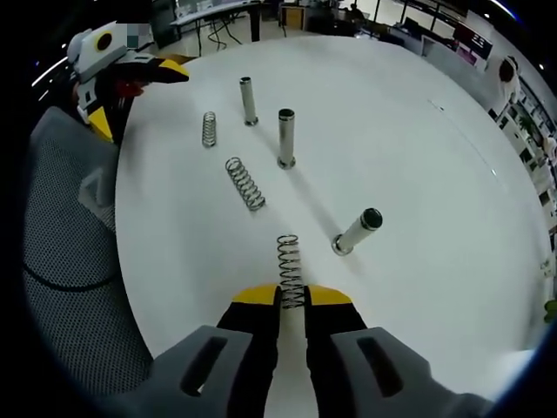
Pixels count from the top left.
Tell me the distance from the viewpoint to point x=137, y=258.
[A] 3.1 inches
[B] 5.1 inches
B
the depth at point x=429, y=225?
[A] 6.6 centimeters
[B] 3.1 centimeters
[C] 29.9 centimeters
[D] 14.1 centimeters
D
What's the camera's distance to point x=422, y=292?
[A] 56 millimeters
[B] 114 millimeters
B
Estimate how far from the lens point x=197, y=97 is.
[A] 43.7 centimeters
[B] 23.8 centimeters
B
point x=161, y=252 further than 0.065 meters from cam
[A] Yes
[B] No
A
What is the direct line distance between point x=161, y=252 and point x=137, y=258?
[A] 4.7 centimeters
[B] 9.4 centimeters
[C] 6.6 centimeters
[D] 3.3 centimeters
D
